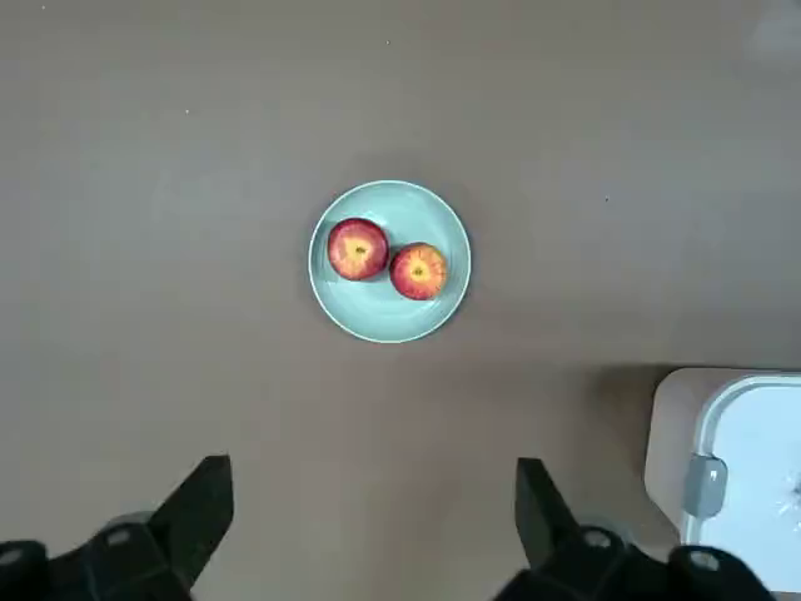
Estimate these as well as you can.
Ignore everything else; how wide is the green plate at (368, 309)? 20 cm
